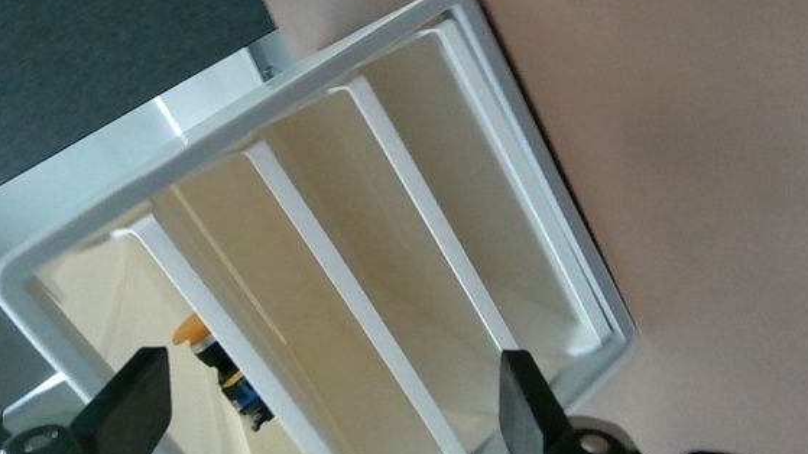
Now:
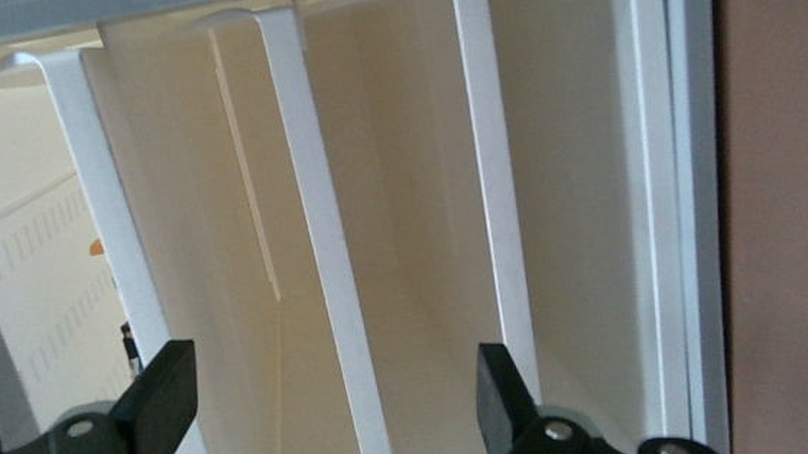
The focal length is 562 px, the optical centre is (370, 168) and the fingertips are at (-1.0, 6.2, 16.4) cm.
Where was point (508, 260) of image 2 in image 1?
[448, 242]
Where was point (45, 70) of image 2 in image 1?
[138, 234]
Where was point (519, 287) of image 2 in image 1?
[464, 259]
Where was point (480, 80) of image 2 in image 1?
[386, 137]
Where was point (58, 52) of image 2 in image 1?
[140, 220]
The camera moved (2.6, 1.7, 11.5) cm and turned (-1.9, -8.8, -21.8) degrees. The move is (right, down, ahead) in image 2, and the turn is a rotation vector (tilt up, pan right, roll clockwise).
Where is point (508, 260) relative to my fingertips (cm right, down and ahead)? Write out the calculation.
Same point in image 1: (448, 242)
Lens distortion: small
With the camera's turn undone = (448, 242) rotated by (1.9, 8.8, 21.8) degrees = (505, 266)
Parallax in y = 266 - 260 = 6 px, too small to triangulate
Depth ≈ 21.8 cm
Right of the camera = (x - centre x) * depth / focal length = (508 - 370) * 21.8 / 562 = 5.4 cm
Down from the camera = (y - centre y) * depth / focal length = (260 - 168) * 21.8 / 562 = 3.6 cm
From the fingertips = (right, down, depth) - fingertips = (5.4, 3.6, 21.8) - (-1.0, 6.2, 16.4) = (6.4, -2.6, 5.4) cm
Between the fingers? no
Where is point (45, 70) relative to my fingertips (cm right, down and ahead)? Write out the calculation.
Same point in image 1: (138, 234)
Lens distortion: small
With the camera's turn undone = (138, 234) rotated by (1.9, 8.8, 21.8) degrees = (228, 142)
Parallax in x = 228 - 45 = 183 px
Pixels from centre = 228 - 370 = -142 px
Depth = (focal length * move right - pixels from centre * move ahead) / parallax = (562 * 2.6 - (-142) * 11.5) / 183 = (1461.2 - (-1633)) / 183 = 3094.2 / 183 = 16.9 cm
Right of the camera = (x - centre x) * depth / focal length = (45 - 370) * 16.9 / 562 = -9.8 cm
Down from the camera = (y - centre y) * depth / focal length = (70 - 168) * 16.9 / 562 = -2.9 cm
From the fingertips = (right, down, depth) - fingertips = (-9.8, -2.9, 16.9) - (-1.0, 6.2, 16.4) = (-8.8, -9.1, 0.5) cm
Between the fingers? no
